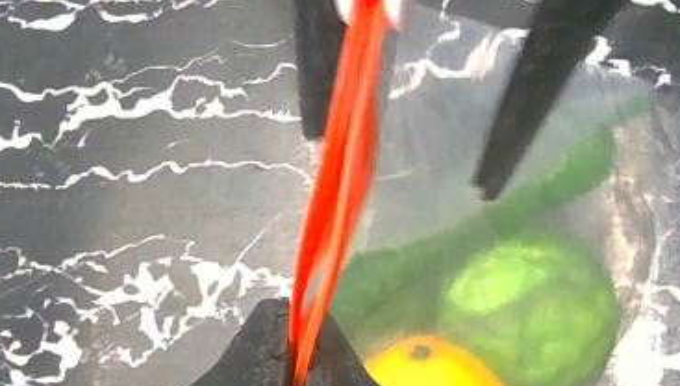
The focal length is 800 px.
The depth of pixel (189, 177) is 41.1 centimetres.
The distance from the camera to pixel (436, 25) comes out to 41.3 centimetres.
The z-distance from the camera to pixel (10, 331) is 40.4 centimetres.
Relative to the camera, pixel (410, 179) sits at a depth of 39.4 centimetres.
The distance from the camera to pixel (239, 305) comes out to 39.2 centimetres.
